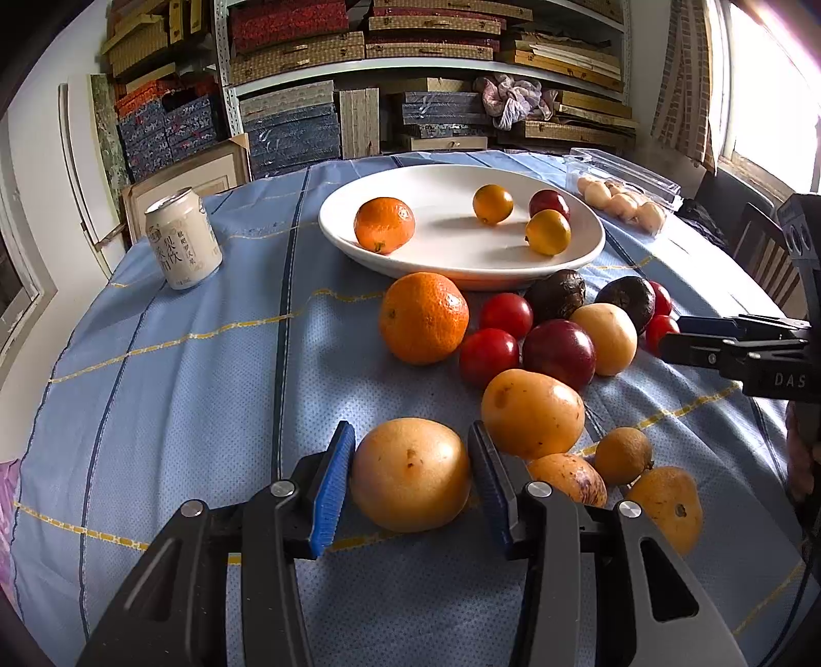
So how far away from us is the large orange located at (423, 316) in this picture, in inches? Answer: 5.8 inches.
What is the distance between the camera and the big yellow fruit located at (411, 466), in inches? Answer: 3.7 inches.
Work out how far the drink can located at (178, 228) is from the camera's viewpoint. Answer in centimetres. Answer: 20.0 centimetres.
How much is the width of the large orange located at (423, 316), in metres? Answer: 0.043 metres.
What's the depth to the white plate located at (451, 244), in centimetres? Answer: 25.3 centimetres.
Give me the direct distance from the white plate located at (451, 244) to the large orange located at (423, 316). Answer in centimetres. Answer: 13.1 centimetres.
